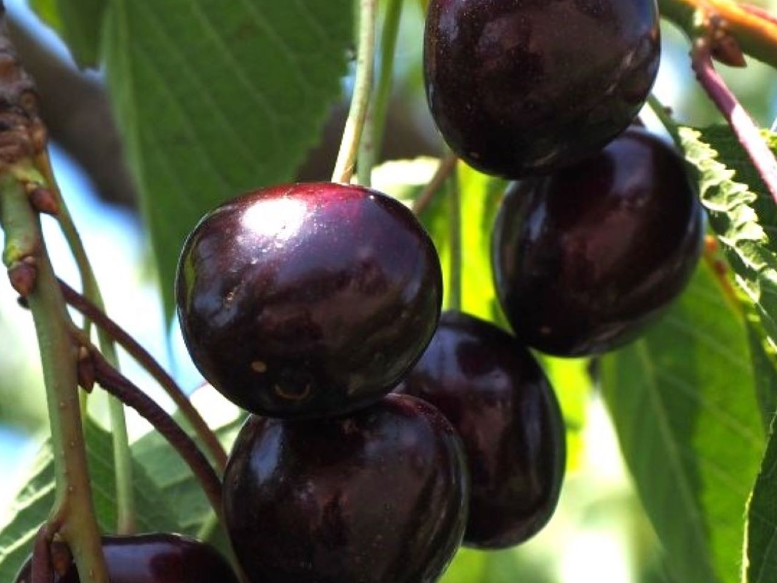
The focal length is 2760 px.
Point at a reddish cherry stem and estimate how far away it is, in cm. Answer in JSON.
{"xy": [216, 504], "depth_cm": 26.7}
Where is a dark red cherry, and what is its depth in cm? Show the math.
Location: (306, 296)
Edges: (181, 317), (437, 275)
Apparent size = √((437 − 181)² + (317 − 275)²) = 259 px
True size ≈ 2.3 cm
Distance = focal length × true size / apparent size = 2760 × 2.3 / 259 = 24.5 cm
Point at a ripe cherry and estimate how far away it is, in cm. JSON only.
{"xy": [538, 43], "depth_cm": 25.8}
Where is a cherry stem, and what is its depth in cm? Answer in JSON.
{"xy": [83, 519], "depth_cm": 25.1}
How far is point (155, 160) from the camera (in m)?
0.36
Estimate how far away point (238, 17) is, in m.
0.35
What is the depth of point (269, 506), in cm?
25.1
